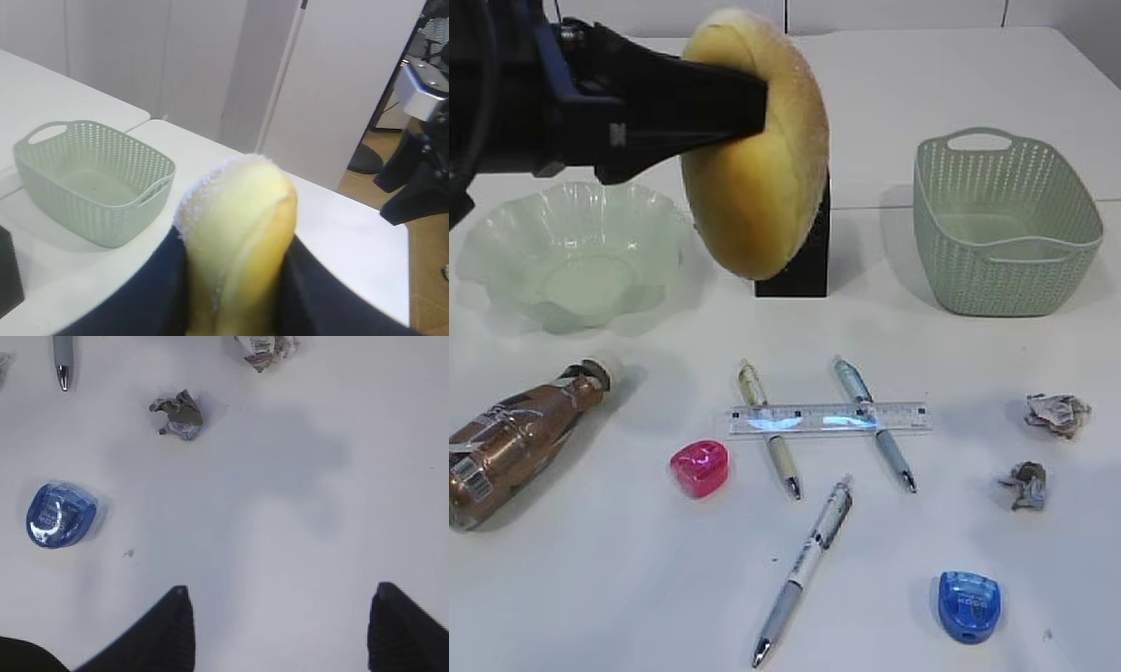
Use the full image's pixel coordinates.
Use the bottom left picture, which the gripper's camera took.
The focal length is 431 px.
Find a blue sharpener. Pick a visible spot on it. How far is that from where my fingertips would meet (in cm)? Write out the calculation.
Where the fingertips would meet: at (278, 596), depth ≈ 12.1 cm
Blue sharpener: at (57, 514), depth ≈ 28.7 cm
Ahead = object depth - fingertip depth = 28.7 - 12.1 = 16.6 cm
Right of the fingertips ≈ -14.7 cm
Down from the fingertips ≈ -2.0 cm
Distance = √(ahead² + right² + down²) = √(16.6² + (-14.7)² + (-2.0)²) = 22.3 cm
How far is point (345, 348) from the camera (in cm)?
31.8
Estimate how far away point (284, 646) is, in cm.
31.1
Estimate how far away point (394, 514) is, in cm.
31.7
